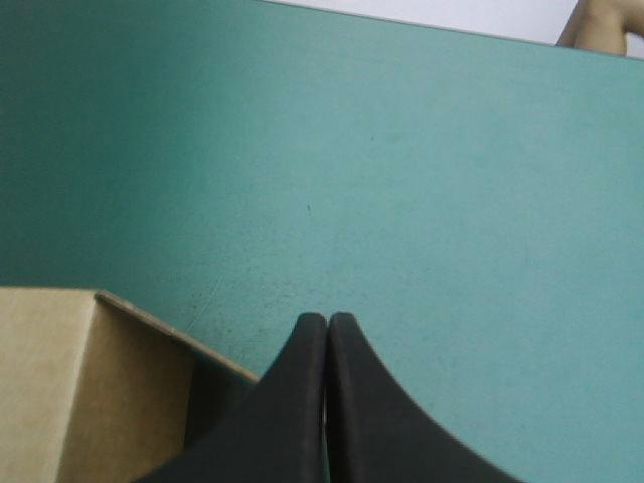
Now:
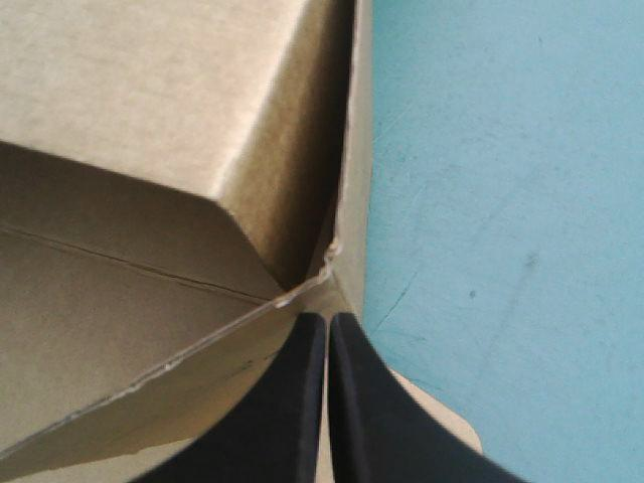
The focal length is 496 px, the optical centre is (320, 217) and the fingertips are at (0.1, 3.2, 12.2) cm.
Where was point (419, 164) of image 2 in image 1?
[233, 335]
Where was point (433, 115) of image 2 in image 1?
[237, 289]
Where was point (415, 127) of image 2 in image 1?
[224, 303]
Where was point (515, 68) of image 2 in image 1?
[294, 235]
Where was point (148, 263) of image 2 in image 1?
out of view
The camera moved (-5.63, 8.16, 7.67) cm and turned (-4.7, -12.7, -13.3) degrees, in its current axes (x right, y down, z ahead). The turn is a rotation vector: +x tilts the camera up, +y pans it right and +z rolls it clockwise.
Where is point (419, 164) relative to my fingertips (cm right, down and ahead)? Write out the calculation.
In image 1: (233, 335)
Lens distortion: small
Corrected for the turn = (233, 335) rotated by (4.7, 12.7, 13.3) degrees = (324, 281)
Disparity in y = 281 - 164 = 117 px
Pixels from centre = 281 - 217 = 64 px
Depth = (focal length × move down - pixels from centre × move ahead) / disparity = (496 × 8.16 - 64 × 7.67) / 117 = (4047.36 - 490.88) / 117 = 3556.48 / 117 = 30.4 cm
Right of the camera = (x - centre x) × depth / focal length = (419 - 320) × 30.4 / 496 = 6.1 cm
Down from the camera = (y - centre y) × depth / focal length = (164 - 217) × 30.4 / 496 = -3.2 cm
Offset = (right, down, depth) - fingertips = (6.1, -3.2, 30.4) - (0.1, 3.2, 12.2) = (6.0, -6.4, 18.2) cm
Between the fingers? no
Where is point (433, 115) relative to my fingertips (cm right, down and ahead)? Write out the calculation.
In image 1: (237, 289)
Lens distortion: small
Corrected for the turn = (237, 289) rotated by (4.7, 12.7, 13.3) degrees = (338, 239)
Disparity in y = 239 - 115 = 124 px
Pixels from centre = 239 - 217 = 22 px
Depth = (focal length × move down - pixels from centre × move ahead) / disparity = (496 × 8.16 - 22 × 7.67) / 124 = (4047.36 - 168.74) / 124 = 3878.62 / 124 = 31.3 cm
Right of the camera = (x - centre x) × depth / focal length = (433 - 320) × 31.3 / 496 = 7.1 cm
Down from the camera = (y - centre y) × depth / focal length = (115 - 217) × 31.3 / 496 = -6.4 cm
Offset = (right, down, depth) - fingertips = (7.1, -6.4, 31.3) - (0.1, 3.2, 12.2) = (7.0, -9.6, 19.1) cm
Between the fingers? no
